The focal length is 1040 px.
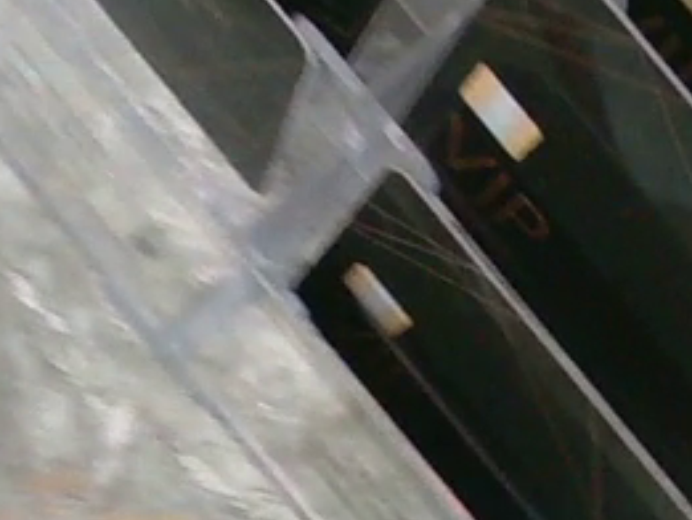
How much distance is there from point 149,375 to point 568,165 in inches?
4.26

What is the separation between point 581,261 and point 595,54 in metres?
0.029

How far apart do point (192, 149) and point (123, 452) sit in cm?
6.0

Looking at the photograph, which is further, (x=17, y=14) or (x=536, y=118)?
(x=17, y=14)

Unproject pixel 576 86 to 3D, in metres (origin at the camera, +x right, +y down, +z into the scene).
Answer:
(0.025, -0.019, 0.112)

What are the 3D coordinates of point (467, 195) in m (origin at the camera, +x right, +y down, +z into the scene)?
(0.016, -0.008, 0.136)

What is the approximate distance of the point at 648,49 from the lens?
0.104 meters

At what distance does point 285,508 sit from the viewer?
7.80 inches

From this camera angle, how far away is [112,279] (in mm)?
202

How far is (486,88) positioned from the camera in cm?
12.3

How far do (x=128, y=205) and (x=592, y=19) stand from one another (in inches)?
4.65

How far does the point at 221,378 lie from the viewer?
200mm

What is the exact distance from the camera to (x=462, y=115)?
0.421 ft

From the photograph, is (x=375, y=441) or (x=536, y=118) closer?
(x=536, y=118)

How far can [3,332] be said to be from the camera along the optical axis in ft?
0.669

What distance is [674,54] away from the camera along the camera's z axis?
0.112 m

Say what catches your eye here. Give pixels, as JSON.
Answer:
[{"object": "slotted rack", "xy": [348, 102]}]
